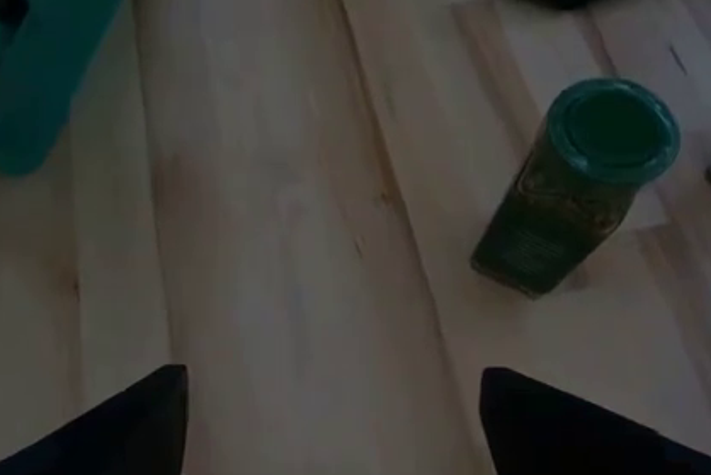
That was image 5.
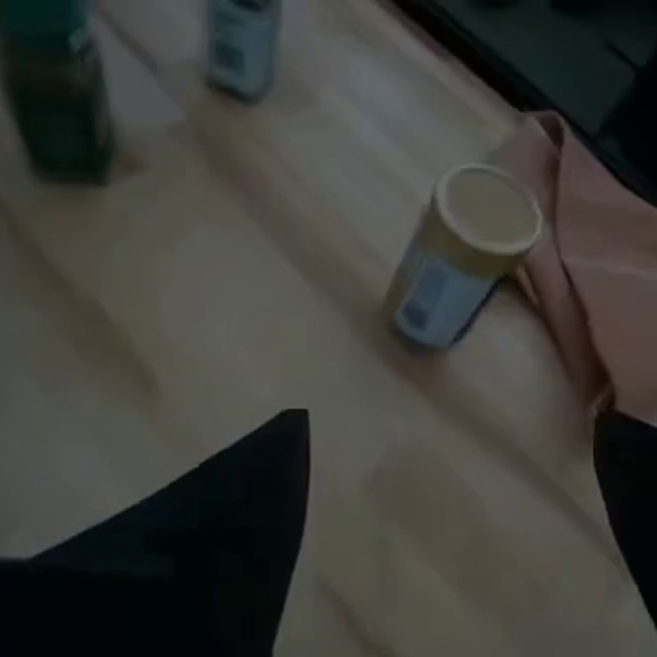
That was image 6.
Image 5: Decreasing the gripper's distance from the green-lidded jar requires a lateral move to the right.
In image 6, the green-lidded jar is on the left.
